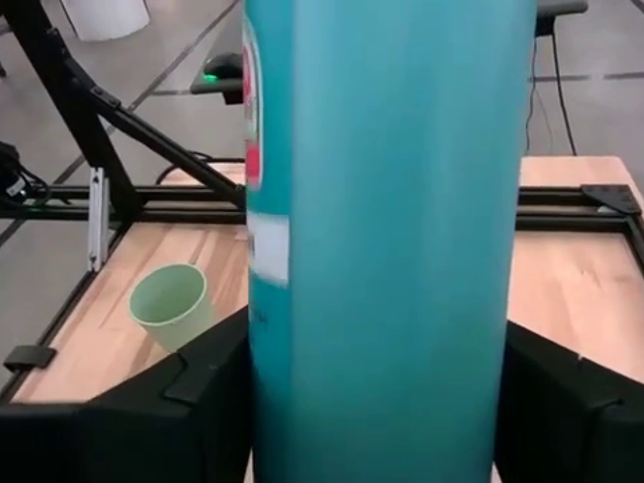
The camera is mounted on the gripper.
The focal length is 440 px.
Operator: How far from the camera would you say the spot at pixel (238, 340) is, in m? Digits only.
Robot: 0.081
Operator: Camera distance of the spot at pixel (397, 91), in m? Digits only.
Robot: 0.062
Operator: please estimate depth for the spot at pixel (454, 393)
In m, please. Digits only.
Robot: 0.071
